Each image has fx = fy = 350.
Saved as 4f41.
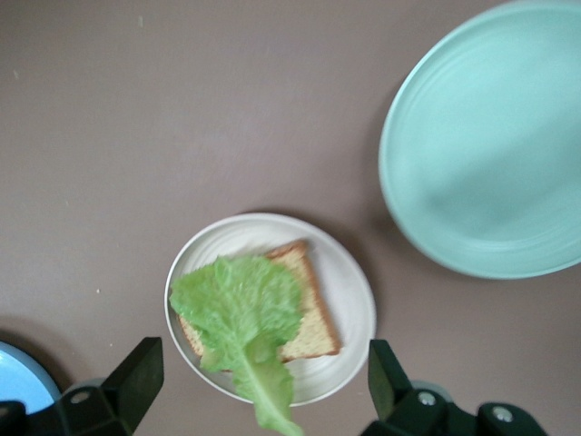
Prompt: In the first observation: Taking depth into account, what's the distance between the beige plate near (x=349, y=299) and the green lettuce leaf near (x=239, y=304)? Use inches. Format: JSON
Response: {"value_in": 4.0}

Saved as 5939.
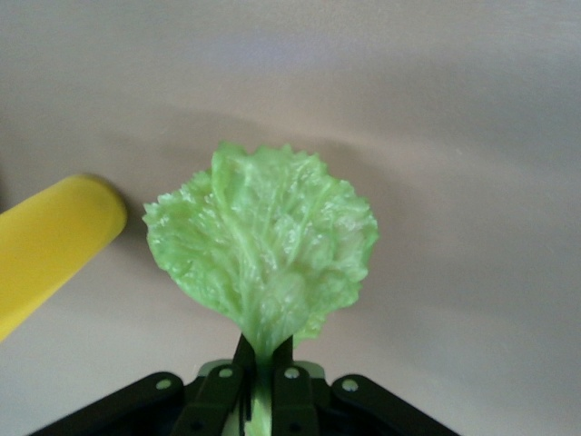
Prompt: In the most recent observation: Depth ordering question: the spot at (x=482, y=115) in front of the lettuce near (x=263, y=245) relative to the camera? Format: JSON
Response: {"value": false}

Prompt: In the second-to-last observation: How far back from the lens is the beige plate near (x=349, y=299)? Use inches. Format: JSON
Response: {"value_in": 12.9}

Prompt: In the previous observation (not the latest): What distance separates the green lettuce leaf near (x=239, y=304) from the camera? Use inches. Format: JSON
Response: {"value_in": 11.9}

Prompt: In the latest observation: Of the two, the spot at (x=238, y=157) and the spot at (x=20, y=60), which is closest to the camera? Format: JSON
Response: {"value": "spot at (x=238, y=157)"}

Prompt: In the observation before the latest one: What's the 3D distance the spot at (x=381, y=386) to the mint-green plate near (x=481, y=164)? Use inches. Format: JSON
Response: {"value_in": 8.7}

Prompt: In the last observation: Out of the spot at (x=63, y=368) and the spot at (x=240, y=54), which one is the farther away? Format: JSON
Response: {"value": "spot at (x=63, y=368)"}

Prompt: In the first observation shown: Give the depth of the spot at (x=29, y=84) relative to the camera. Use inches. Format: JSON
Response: {"value_in": 13.0}

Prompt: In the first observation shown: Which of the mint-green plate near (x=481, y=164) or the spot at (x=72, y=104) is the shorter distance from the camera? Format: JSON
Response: {"value": "mint-green plate near (x=481, y=164)"}

